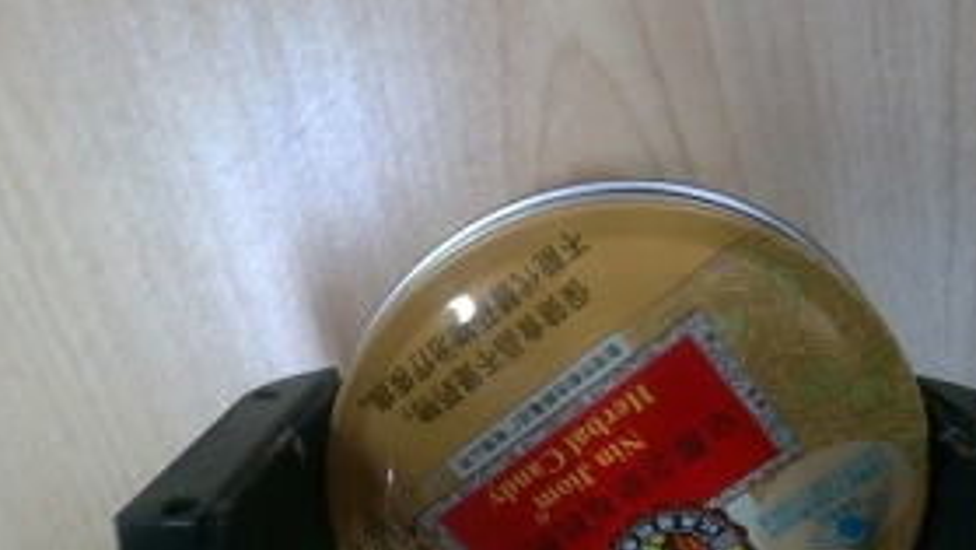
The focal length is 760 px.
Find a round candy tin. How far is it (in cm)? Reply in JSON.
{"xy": [627, 471], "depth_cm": 7.8}
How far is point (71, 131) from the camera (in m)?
0.100
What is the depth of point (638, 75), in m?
0.096
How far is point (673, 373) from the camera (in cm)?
7.5
